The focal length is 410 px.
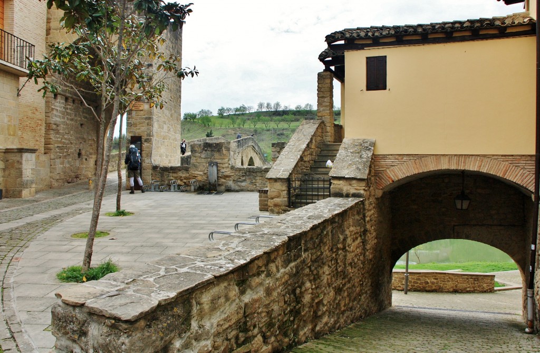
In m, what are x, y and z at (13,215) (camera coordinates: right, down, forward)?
(-6.03, 0.90, 9.62)

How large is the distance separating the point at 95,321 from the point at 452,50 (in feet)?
26.6

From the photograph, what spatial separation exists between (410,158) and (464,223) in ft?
11.5

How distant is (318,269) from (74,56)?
18.3 ft

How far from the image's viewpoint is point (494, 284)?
17.1m

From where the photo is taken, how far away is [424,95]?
27.3 ft

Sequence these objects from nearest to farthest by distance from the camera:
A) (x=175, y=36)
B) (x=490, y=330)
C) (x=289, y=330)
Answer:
(x=289, y=330)
(x=490, y=330)
(x=175, y=36)

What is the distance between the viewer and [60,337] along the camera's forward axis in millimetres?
2510

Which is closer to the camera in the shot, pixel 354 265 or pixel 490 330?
pixel 354 265

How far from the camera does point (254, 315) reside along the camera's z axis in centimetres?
334

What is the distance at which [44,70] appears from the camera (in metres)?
6.29

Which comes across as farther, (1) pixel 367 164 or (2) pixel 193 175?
(2) pixel 193 175

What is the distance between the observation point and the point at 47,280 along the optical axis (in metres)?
4.89

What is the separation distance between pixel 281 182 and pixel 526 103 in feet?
16.1

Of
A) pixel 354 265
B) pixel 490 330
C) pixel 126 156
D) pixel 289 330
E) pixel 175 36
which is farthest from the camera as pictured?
pixel 175 36

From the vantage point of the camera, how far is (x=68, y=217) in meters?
9.52

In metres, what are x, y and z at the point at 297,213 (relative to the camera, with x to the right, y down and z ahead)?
(0.38, 0.51, 5.59)

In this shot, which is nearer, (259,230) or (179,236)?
(259,230)

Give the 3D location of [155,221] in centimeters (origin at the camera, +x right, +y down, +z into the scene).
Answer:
(-251, 98, 898)

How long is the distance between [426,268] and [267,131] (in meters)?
37.1

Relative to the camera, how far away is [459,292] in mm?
16641

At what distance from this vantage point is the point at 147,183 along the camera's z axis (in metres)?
15.3

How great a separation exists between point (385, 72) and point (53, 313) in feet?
25.2
